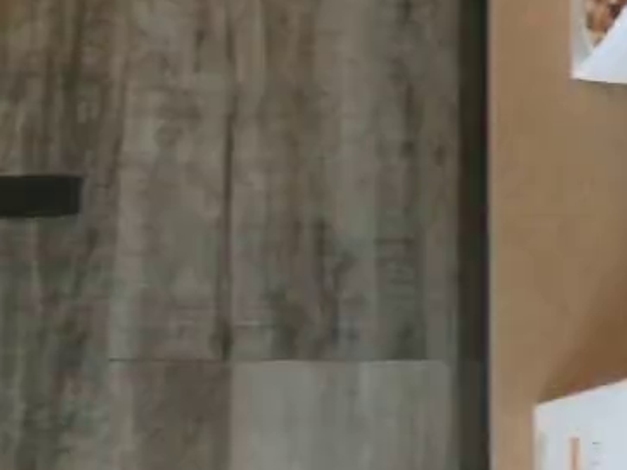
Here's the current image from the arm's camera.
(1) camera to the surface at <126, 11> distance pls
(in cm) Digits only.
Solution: 48
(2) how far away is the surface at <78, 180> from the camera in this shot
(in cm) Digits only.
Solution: 47
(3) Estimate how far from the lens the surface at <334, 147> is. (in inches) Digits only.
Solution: 19
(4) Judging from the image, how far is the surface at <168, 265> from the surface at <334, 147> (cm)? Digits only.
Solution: 9
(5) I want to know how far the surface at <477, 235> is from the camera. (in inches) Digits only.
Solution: 18
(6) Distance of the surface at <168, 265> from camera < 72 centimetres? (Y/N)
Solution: Y
